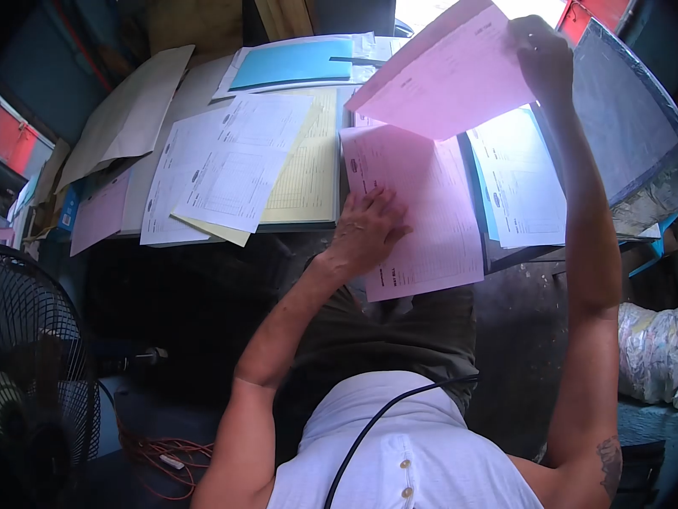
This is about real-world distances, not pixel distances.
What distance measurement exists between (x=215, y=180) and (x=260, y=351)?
1.167 feet

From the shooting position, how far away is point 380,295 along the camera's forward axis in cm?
42.0

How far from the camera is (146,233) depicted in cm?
47.0

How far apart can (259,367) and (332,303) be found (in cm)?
34.0

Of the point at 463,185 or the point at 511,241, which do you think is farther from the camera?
the point at 463,185

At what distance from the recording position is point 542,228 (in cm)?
39.8

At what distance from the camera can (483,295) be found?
1.082 metres

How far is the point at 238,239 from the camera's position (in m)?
0.444

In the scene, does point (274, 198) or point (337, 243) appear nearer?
point (337, 243)

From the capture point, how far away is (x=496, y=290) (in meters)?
1.076

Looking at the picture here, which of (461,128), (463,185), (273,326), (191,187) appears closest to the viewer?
(273,326)

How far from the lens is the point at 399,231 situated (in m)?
0.391

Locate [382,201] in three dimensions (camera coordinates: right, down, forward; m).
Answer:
(0.068, -0.084, 0.400)

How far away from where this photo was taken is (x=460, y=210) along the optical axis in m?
0.423

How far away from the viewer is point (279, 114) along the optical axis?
519 millimetres

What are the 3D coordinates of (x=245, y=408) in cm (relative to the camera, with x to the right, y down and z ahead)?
(-12.0, 19.5, 27.2)

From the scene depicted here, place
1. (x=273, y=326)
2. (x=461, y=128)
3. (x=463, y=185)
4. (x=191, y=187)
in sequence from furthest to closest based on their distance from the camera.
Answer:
(x=191, y=187), (x=463, y=185), (x=461, y=128), (x=273, y=326)

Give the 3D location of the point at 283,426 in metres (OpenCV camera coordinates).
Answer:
(-0.116, 0.348, 0.434)

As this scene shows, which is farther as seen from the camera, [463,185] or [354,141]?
[354,141]

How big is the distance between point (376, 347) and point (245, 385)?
0.295 metres

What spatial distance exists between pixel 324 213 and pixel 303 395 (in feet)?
1.209

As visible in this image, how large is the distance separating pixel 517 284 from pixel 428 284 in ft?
3.249

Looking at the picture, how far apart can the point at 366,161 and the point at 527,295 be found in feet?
3.709
